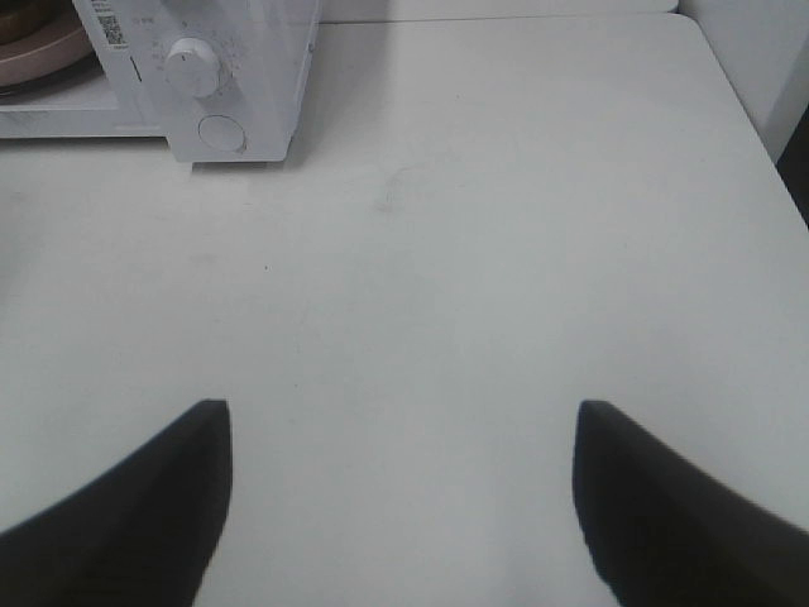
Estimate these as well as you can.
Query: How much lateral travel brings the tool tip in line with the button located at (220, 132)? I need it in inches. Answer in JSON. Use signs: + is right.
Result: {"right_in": -5.3}
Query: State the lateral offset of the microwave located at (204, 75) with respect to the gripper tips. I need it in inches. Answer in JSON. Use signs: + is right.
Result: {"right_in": -5.2}
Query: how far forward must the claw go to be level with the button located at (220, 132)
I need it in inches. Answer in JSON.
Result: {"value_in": 15.9}
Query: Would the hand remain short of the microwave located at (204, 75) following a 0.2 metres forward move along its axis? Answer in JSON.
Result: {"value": true}
